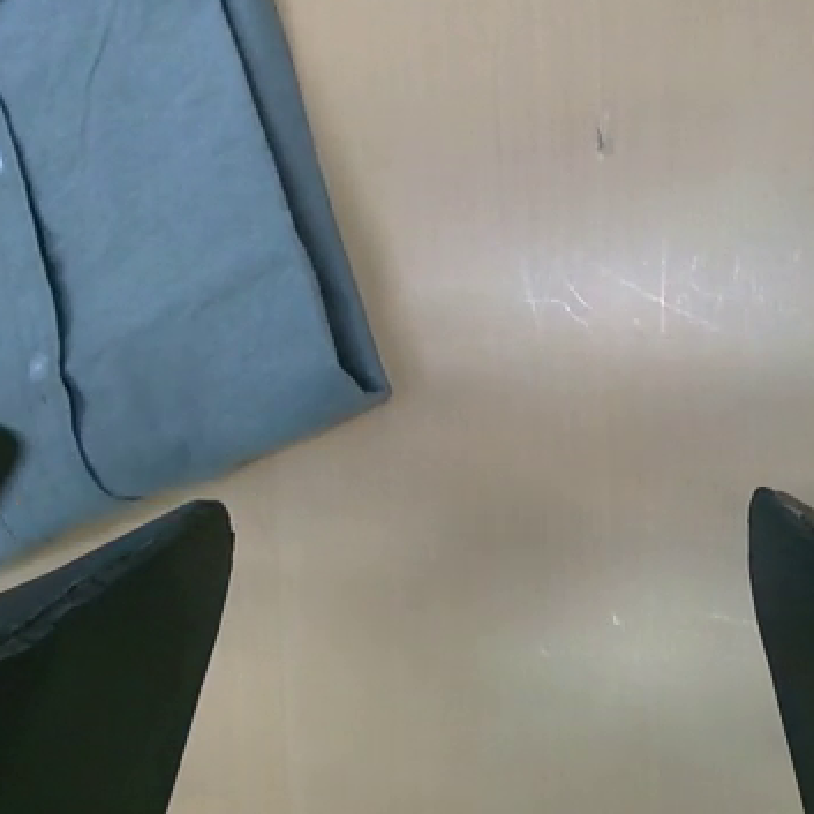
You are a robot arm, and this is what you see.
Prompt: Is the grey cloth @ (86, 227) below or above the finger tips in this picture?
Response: above

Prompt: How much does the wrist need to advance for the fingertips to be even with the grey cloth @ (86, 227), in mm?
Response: 192 mm

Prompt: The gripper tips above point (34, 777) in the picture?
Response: yes

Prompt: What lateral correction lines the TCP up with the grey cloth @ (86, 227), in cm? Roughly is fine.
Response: left by 16 cm

